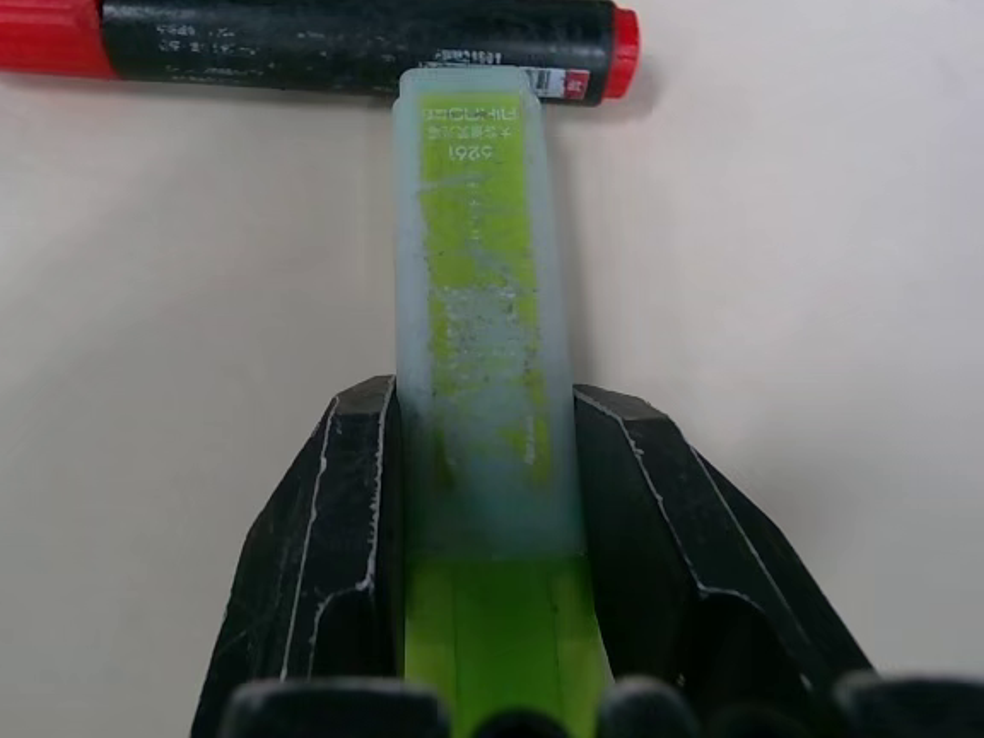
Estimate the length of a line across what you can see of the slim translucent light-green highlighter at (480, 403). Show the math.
Actual size ≈ 2.2 cm
Edge pixels: (400, 405), (573, 401)
Size in the image = √((573 - 400)² + (405 - 401)²) = 173 px
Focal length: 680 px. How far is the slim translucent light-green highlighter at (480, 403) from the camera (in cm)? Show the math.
Depth = focal length × actual size / size in the image = 680 × 2.2 / 173 = 8.6 cm
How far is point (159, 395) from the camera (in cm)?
10.5
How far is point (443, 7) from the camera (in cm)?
11.6
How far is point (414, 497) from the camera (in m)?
0.08
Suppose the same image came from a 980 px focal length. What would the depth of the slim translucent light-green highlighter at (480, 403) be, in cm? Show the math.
Depth = focal length × actual size / size in the image = 980 × 2.2 / 173 = 12.5 cm
